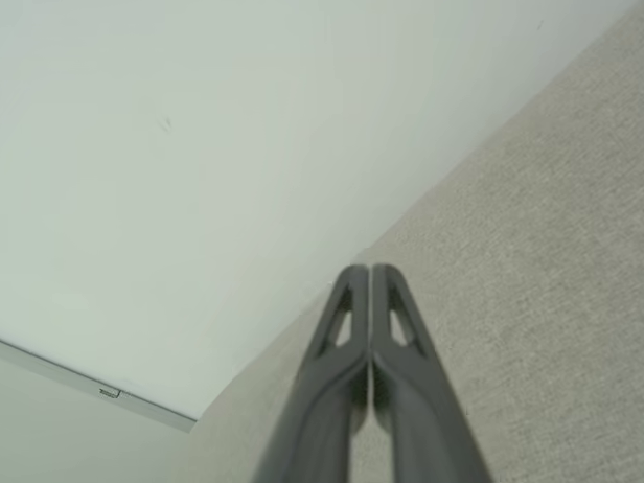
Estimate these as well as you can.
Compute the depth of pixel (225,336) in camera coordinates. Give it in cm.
It's roughly 95.7 cm from the lens.
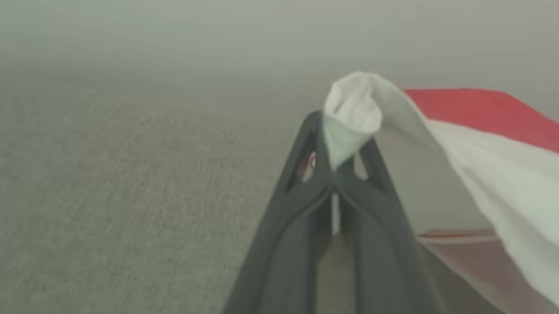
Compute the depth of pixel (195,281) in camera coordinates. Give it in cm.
It's roughly 22.2 cm from the lens.
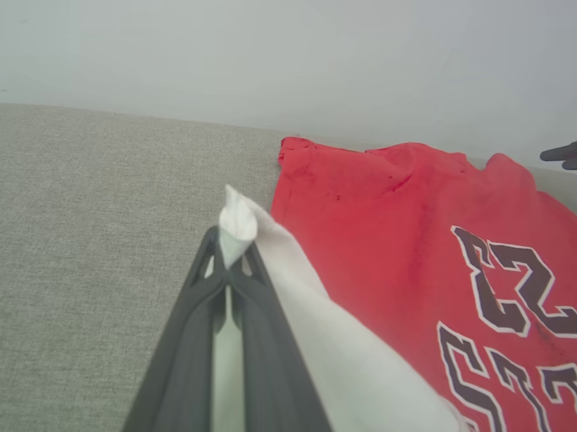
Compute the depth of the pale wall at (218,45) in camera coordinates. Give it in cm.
It's roughly 47.9 cm from the lens.
